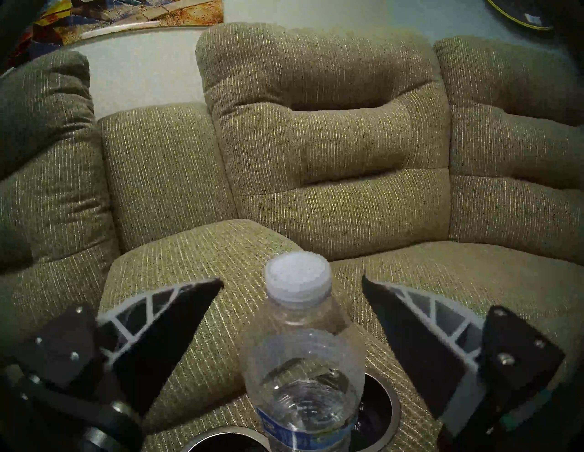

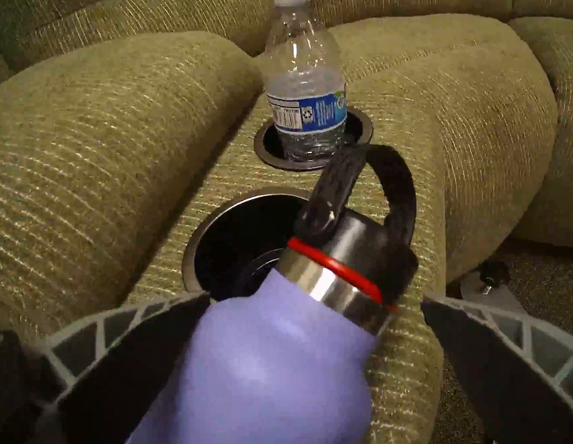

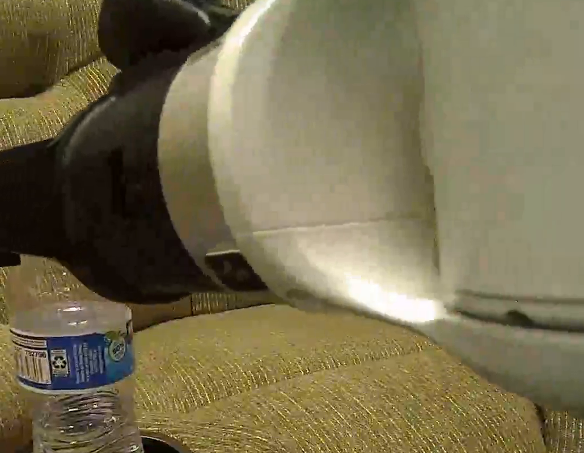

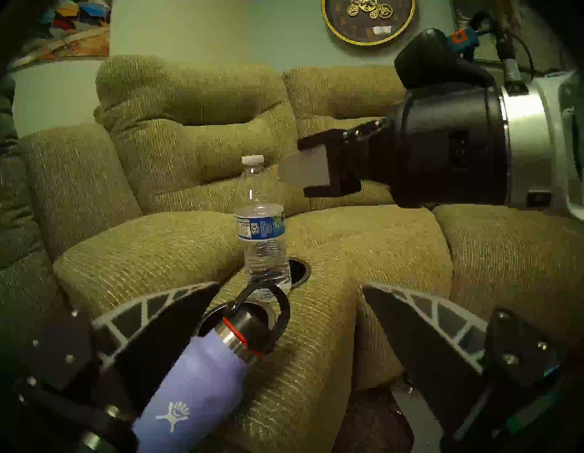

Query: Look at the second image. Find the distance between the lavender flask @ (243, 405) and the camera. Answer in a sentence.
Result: The camera is 8.8 cm from the lavender flask @ (243, 405).
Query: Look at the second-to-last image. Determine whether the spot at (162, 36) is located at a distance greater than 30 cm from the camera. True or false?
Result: false
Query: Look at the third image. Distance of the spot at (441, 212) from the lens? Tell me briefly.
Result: 10.8 cm or so.
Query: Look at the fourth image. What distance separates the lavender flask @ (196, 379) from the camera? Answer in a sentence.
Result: Its depth is about 14.7 cm.
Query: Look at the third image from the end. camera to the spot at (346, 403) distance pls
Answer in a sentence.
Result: I'd estimate 9.5 cm.
